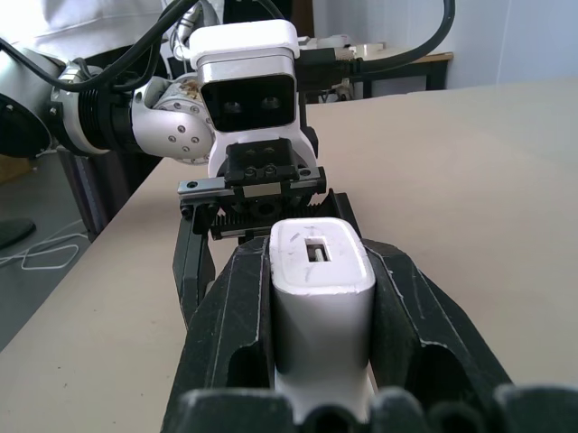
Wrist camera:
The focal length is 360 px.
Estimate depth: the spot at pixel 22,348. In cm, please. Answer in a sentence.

Looking through the camera, the spot at pixel 22,348 is about 19.6 cm away.

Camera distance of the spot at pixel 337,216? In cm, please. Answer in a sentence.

From the viewpoint of this photo, the spot at pixel 337,216 is 16.8 cm away.

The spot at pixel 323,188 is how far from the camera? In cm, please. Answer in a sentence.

The spot at pixel 323,188 has a depth from the camera of 17.2 cm.

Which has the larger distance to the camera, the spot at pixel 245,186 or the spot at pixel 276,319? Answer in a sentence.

Depth comparison of the spot at pixel 245,186 and the spot at pixel 276,319: the farther is the spot at pixel 245,186.

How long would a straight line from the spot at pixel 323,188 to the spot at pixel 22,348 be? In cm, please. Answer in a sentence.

The vector from the spot at pixel 323,188 to the spot at pixel 22,348 has a length of 18.9 cm.

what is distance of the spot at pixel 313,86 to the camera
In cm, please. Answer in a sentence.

The spot at pixel 313,86 has a depth from the camera of 16.9 cm.

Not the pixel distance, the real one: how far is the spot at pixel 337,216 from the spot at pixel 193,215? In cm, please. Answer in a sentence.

Taking depth into account, the spot at pixel 337,216 and the spot at pixel 193,215 are 6.8 cm apart.

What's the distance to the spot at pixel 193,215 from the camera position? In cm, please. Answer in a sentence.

The distance between the lens and the spot at pixel 193,215 is 17.0 cm.

